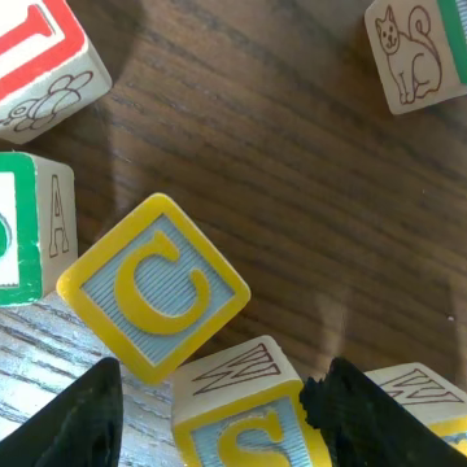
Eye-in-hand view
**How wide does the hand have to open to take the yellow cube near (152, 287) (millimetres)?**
about 30 mm

